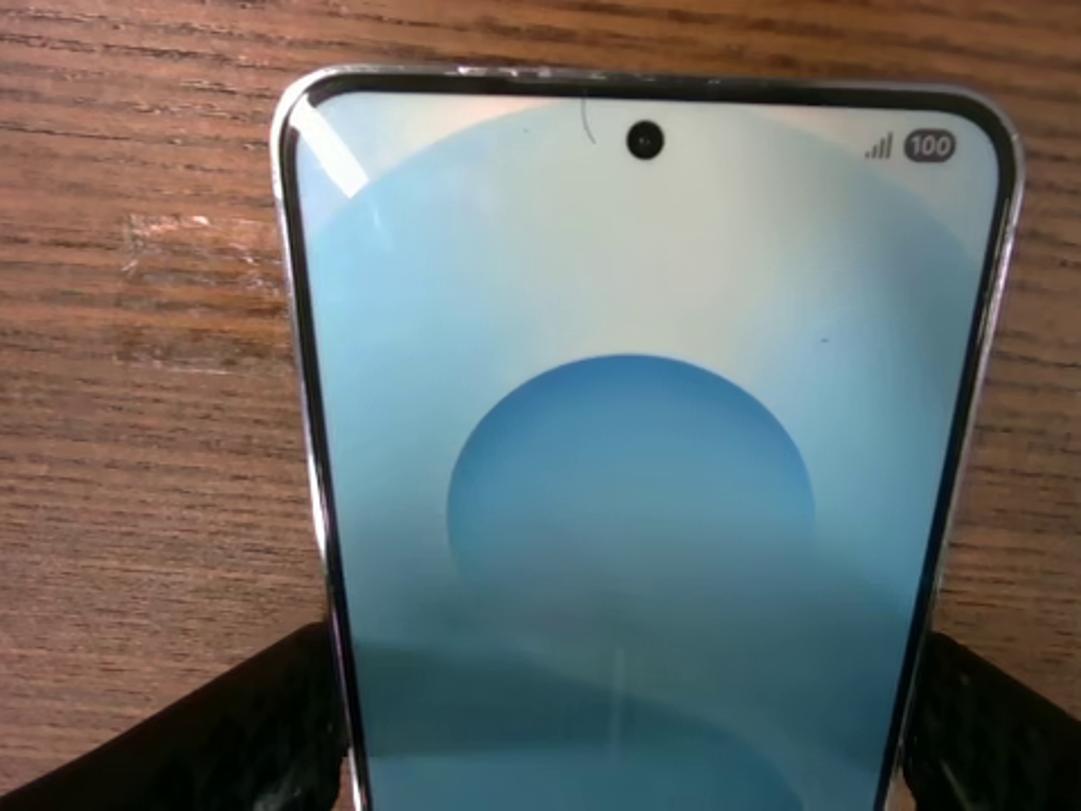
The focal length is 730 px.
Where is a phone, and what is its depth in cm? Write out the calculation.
Position in the image: (645, 278)
Edges: (307, 439), (965, 439)
Size in the image = 965 - 307 = 658 px
True size ≈ 7.0 cm
Depth = focal length · true size / size in the image = 730 · 7.0 / 658 = 7.8 cm
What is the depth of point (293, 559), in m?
0.094
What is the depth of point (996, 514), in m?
0.092
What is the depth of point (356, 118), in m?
0.067
